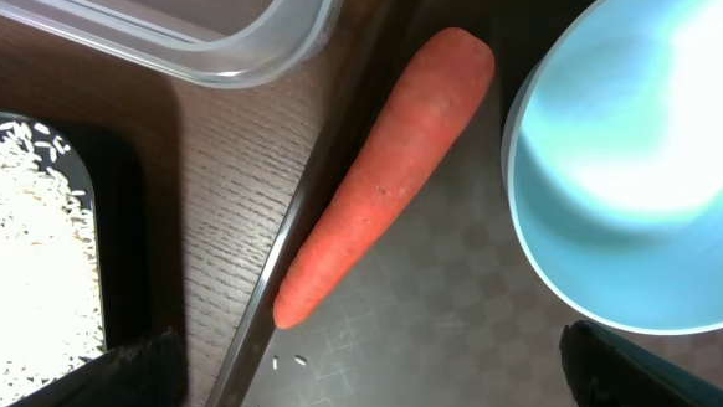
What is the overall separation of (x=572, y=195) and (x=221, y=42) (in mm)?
159

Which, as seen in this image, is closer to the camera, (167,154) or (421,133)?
(421,133)

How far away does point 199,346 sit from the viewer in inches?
7.78

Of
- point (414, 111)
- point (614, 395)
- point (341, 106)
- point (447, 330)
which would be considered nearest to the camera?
point (614, 395)

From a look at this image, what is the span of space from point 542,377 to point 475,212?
9.3 centimetres

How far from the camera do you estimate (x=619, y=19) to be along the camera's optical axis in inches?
5.86

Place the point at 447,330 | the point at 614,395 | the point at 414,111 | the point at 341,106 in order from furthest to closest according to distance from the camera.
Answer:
the point at 447,330, the point at 341,106, the point at 414,111, the point at 614,395

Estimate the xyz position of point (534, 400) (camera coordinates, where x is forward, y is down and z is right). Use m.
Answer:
(0.199, 0.099, 0.087)

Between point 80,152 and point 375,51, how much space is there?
0.11 meters

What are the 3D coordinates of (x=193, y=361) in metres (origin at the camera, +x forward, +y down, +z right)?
(0.200, 0.078, -0.083)

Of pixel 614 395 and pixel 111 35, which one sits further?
pixel 111 35

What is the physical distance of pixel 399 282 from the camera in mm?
185

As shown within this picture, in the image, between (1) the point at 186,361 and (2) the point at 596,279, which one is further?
(1) the point at 186,361

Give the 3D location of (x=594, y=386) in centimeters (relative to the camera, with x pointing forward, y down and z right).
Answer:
(8.0, 3.7, 4.7)

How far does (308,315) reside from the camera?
0.19 metres

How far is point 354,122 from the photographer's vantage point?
0.16 meters

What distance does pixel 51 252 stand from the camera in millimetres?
180

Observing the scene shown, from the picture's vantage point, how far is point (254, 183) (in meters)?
0.18

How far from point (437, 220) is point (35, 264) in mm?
180

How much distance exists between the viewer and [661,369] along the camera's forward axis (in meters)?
0.07

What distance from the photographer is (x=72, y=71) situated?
0.551 ft

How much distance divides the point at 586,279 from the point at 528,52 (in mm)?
96

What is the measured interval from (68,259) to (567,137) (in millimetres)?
221
